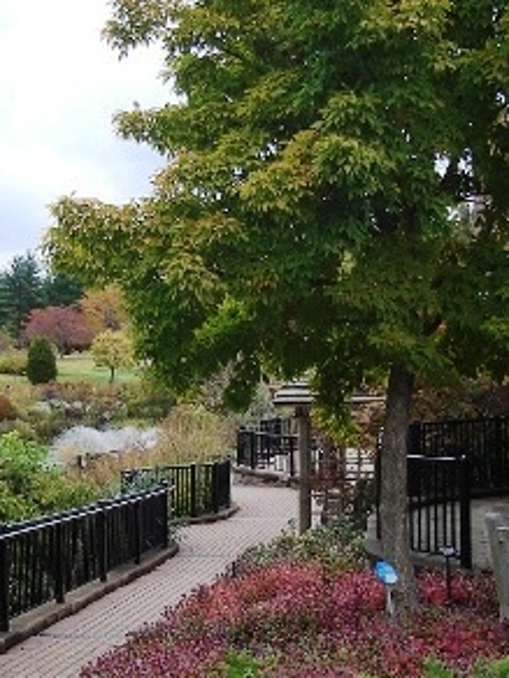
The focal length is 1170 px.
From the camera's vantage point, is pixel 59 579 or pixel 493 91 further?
pixel 59 579

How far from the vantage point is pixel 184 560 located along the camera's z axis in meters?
15.2

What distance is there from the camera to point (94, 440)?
30001mm

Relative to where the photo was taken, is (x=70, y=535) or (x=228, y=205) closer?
(x=228, y=205)

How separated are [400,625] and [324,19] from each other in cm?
428

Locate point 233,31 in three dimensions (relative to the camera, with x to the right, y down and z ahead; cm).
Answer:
(-16, -239, 910)

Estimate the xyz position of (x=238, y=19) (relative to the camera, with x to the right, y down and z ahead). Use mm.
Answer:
(-125, -2477, 9100)

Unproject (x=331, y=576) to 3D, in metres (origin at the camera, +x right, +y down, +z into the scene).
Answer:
(0.70, 2.18, 10.65)

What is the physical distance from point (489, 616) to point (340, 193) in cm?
348

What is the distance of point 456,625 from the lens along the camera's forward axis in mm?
8328

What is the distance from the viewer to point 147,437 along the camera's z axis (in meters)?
27.6

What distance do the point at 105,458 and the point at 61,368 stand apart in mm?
44268

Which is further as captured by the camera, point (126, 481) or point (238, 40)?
point (126, 481)

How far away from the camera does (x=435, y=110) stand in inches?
320

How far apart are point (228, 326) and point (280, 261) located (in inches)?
47.7

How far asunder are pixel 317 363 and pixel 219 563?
5.71m

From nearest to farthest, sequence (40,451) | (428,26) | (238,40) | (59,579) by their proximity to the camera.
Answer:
(428,26) < (238,40) < (59,579) < (40,451)

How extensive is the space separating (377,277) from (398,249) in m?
0.39

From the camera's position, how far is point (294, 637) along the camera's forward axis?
8.45 metres

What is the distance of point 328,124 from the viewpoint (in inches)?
302

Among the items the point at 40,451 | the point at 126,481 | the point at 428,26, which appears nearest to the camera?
the point at 428,26

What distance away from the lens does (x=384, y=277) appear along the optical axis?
27.7 ft

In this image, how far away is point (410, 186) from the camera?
8340mm
